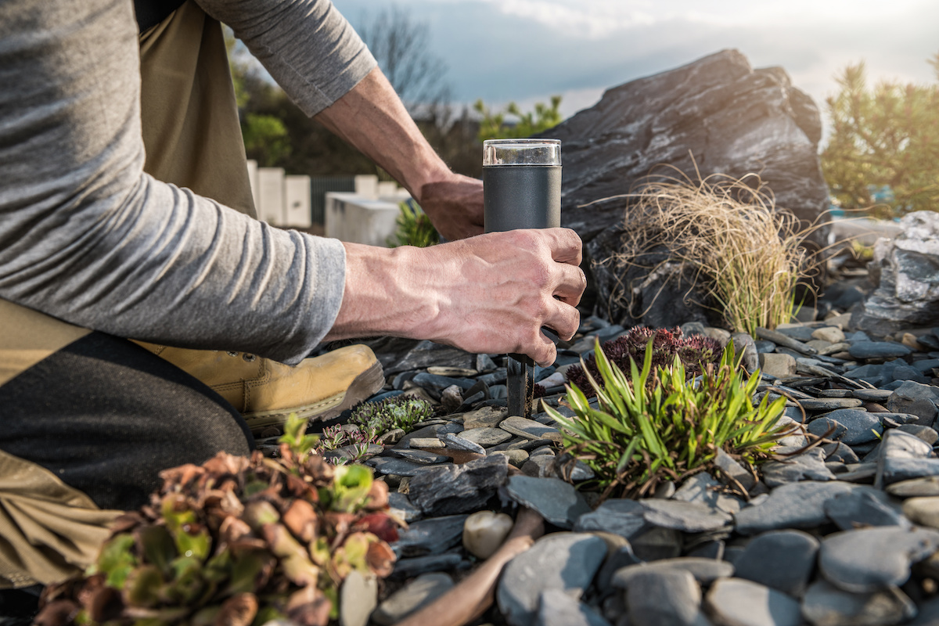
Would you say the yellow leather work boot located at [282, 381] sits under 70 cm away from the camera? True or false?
False.

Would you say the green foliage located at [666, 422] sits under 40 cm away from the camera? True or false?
False.

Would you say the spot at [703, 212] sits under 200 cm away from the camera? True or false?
True.

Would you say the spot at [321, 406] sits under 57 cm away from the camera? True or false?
False.

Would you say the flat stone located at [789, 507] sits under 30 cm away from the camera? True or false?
False.

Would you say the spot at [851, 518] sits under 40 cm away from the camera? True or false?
False.

